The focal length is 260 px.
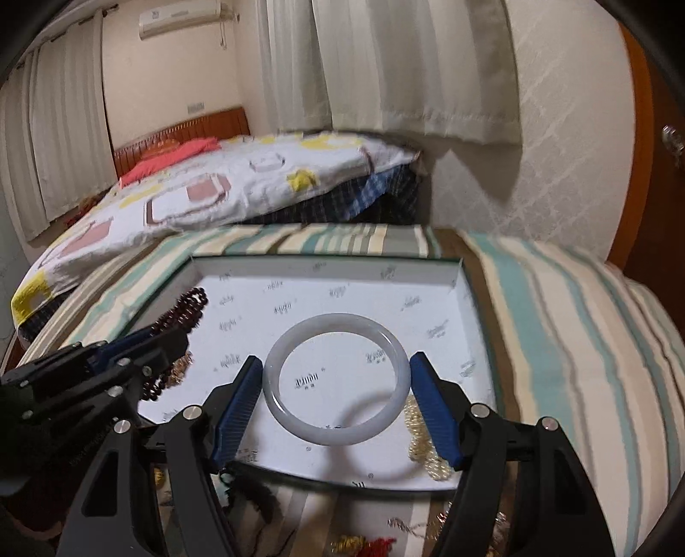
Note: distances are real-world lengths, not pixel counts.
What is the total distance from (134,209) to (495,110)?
3.459ft

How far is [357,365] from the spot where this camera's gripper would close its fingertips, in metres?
0.08

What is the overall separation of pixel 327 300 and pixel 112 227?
0.70 m

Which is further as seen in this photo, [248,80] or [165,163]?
[248,80]

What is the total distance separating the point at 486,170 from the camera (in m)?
0.65

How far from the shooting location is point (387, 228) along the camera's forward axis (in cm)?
42.4

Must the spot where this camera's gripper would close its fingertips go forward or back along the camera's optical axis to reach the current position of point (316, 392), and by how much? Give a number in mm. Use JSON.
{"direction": "forward", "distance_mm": 57}

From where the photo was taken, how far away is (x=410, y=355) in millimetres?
203

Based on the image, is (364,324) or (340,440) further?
(364,324)

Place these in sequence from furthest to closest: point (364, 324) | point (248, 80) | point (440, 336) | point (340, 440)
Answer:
point (248, 80)
point (440, 336)
point (364, 324)
point (340, 440)

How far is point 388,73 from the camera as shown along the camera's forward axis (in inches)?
24.23

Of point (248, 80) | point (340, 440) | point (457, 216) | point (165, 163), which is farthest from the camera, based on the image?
point (248, 80)

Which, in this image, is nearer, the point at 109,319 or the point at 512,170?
the point at 109,319

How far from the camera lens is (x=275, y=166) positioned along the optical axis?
2.413 ft

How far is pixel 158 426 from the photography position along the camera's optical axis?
0.222 ft

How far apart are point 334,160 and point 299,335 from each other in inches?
29.36

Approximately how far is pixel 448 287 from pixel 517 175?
611 millimetres

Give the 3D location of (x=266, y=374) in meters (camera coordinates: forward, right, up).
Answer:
(0.116, -0.032, -0.038)

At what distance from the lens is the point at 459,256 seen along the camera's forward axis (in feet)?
0.97

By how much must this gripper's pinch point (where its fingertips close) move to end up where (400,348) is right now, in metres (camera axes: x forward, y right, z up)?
(-0.008, 0.030, 0.010)

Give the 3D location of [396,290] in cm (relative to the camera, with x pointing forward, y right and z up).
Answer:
(26.9, 6.4, 0.4)

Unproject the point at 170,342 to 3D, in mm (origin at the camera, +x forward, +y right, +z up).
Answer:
(127, -93, -28)

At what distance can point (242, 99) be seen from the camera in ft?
6.65

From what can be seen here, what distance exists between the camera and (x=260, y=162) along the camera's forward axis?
0.76m

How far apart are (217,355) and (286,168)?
667 millimetres

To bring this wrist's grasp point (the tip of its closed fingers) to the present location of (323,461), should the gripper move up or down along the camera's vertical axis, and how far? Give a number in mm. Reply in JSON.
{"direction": "down", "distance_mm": 71}

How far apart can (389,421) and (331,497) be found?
0.256 ft
